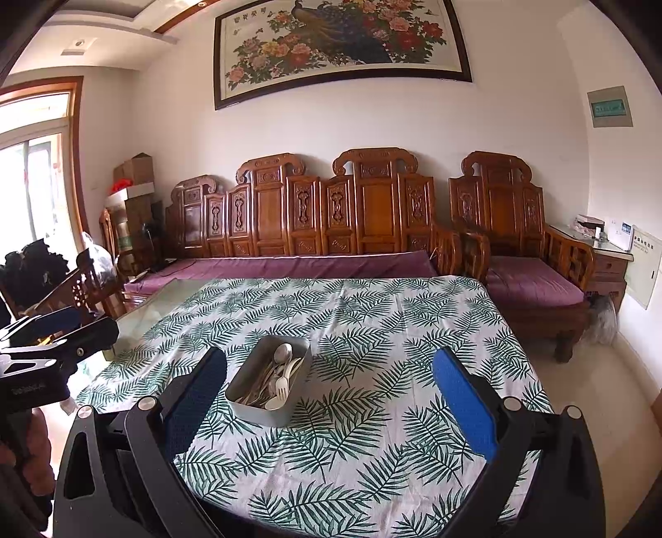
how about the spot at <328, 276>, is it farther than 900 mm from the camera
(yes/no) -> Yes
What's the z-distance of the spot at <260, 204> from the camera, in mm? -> Maybe 1641 mm.
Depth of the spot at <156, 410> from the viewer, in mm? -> The spot at <156, 410> sits about 63 mm away.
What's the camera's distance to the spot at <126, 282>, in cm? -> The spot at <126, 282> sits about 145.9 cm away.
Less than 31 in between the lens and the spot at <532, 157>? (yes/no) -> No
